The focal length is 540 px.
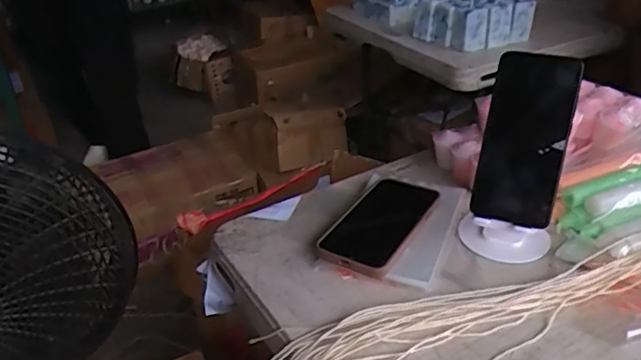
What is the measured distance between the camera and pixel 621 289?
495 millimetres

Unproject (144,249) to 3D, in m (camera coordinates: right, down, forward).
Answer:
(-0.524, 0.206, 1.619)

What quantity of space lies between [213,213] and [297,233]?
1.228 ft

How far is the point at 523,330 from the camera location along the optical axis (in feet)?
1.574

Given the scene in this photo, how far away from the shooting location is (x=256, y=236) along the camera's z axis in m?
0.622

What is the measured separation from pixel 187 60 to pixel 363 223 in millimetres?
2350

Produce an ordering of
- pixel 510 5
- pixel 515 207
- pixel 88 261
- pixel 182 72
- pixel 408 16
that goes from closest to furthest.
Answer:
pixel 515 207 → pixel 88 261 → pixel 510 5 → pixel 408 16 → pixel 182 72

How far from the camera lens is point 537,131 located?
0.507 metres

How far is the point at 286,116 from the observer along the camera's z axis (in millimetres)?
1768

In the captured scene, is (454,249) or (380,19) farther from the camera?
(380,19)

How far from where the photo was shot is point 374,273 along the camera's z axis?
534mm

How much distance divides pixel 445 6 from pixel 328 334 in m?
0.889

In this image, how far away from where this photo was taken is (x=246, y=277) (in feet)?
1.842

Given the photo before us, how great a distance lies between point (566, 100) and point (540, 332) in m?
0.212

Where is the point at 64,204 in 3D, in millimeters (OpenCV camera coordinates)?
(-304, 29, 648)

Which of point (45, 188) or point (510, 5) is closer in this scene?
point (45, 188)

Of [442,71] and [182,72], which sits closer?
[442,71]

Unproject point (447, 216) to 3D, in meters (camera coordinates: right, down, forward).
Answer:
(0.144, 0.041, 0.616)

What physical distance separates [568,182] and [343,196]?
256 millimetres

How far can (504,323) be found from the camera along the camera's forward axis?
19.17 inches

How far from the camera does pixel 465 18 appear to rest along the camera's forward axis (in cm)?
111.3

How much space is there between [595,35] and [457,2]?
1.073 ft

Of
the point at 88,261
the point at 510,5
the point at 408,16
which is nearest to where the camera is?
the point at 88,261
